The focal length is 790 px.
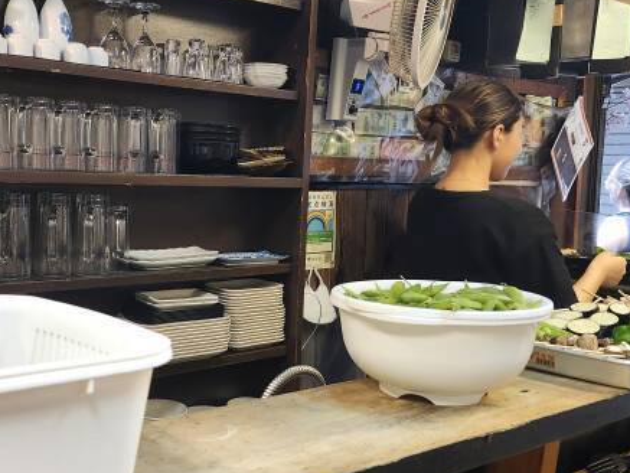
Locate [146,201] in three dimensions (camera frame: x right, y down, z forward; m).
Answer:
(-0.66, -0.14, 3.04)

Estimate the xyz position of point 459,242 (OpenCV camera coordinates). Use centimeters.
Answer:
(47, 2, 267)

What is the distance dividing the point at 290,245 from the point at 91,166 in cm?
93

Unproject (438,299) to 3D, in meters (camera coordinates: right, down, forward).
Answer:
(0.20, 0.10, 1.29)

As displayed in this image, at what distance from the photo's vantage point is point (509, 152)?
9.23 feet

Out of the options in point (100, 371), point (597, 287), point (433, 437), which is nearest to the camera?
point (100, 371)

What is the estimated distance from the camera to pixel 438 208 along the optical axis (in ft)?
9.00

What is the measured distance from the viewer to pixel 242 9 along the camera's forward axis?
10.6 ft

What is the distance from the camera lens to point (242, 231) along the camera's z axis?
3.38 metres

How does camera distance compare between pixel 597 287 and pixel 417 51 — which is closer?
pixel 417 51

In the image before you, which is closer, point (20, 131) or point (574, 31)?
point (20, 131)

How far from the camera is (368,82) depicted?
3.56 meters

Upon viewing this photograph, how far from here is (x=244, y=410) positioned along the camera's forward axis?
127cm

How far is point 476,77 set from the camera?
4.13 m

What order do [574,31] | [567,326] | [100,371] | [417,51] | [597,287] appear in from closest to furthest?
1. [100,371]
2. [567,326]
3. [417,51]
4. [597,287]
5. [574,31]

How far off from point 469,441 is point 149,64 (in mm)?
1972

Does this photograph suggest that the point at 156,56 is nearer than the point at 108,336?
No

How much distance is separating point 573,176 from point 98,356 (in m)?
4.48

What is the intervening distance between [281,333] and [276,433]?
200 cm

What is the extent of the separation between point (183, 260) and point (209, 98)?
745mm

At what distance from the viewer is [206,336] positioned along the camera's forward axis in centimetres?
286

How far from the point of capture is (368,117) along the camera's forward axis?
3.70m

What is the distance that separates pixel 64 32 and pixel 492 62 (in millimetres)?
2113
